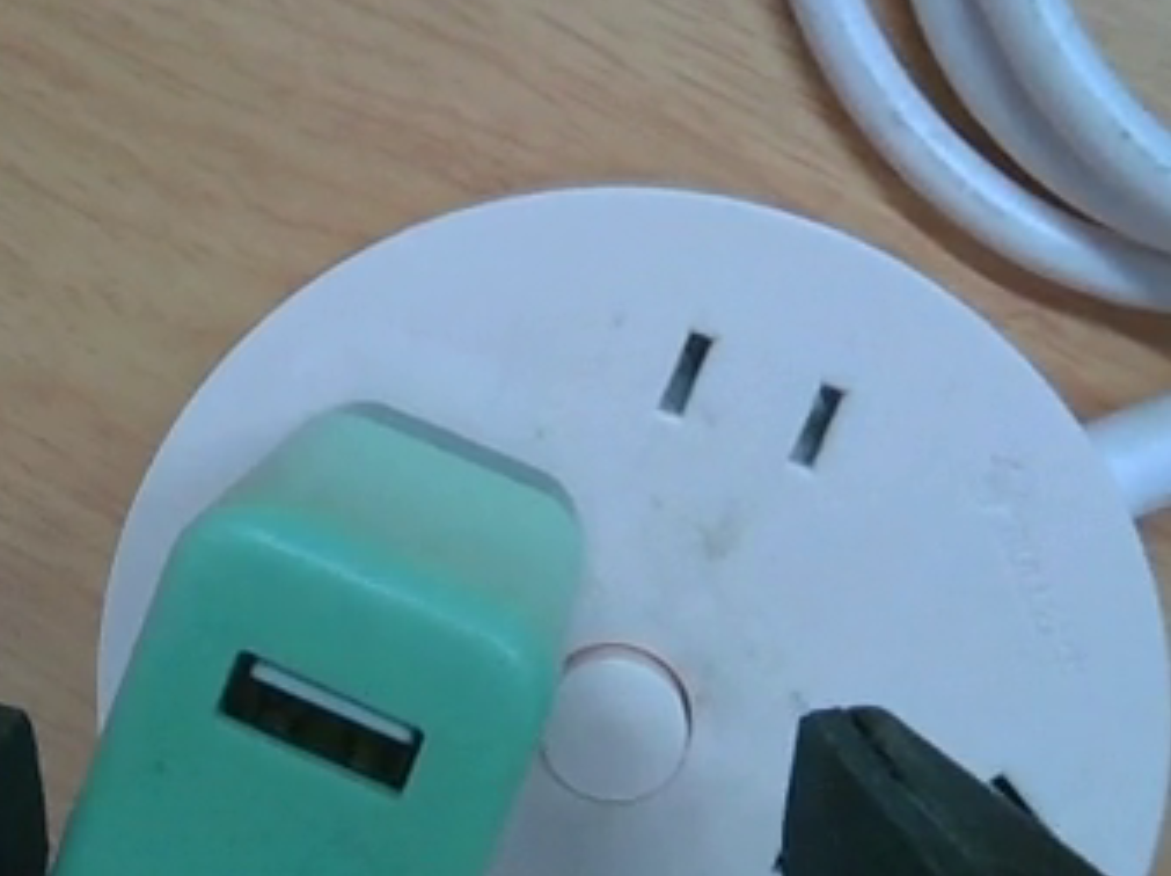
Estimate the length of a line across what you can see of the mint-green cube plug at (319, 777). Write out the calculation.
True span ≈ 2.5 cm
Edges: (120, 693), (492, 850)
Span in the image = sqrt((492 - 120)^2 + (850 - 693)^2) = 404 px
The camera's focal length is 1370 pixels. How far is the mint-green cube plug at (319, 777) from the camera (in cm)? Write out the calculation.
Distance = focal length * true span / span in the image = 1370 * 2.5 / 404 = 8.5 cm
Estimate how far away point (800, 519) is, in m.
0.123
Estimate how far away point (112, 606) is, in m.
0.132
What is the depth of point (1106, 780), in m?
0.122
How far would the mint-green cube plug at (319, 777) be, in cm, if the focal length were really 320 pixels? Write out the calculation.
Distance = focal length * true span / span in the image = 320 * 2.5 / 404 = 2.0 cm
